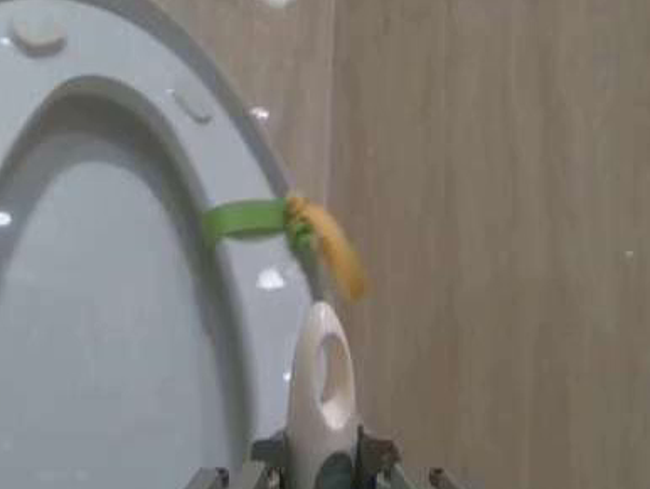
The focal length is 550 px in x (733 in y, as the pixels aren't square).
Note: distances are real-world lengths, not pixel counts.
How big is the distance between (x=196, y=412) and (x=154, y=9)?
0.296m

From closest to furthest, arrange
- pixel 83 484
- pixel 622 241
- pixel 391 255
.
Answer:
pixel 83 484 → pixel 622 241 → pixel 391 255

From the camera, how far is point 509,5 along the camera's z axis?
76.2cm

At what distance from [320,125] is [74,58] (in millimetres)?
605

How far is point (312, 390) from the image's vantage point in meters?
0.201

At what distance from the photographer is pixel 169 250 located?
18.46 inches

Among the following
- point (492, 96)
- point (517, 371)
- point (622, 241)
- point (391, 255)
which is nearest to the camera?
point (622, 241)

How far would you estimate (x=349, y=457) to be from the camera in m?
0.197

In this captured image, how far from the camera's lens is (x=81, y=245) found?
42.4cm

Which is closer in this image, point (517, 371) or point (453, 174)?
point (517, 371)

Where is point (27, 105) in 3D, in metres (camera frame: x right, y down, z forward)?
(-0.215, -0.075, 0.387)

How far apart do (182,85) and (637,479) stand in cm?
53.1

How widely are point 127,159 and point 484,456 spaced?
49.7 cm

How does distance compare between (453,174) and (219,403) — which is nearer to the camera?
(219,403)

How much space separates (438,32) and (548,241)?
1.041 ft

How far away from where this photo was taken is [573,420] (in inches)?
24.03

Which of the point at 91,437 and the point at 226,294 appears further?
the point at 226,294

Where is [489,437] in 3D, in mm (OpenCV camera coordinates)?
(204, 182, 683)

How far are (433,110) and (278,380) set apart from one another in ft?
1.677

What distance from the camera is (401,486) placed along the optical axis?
160mm

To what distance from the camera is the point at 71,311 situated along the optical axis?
0.404 m

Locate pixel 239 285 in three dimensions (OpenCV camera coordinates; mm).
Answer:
(-71, 25, 442)

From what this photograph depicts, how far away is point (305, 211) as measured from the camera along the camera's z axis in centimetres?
49.2
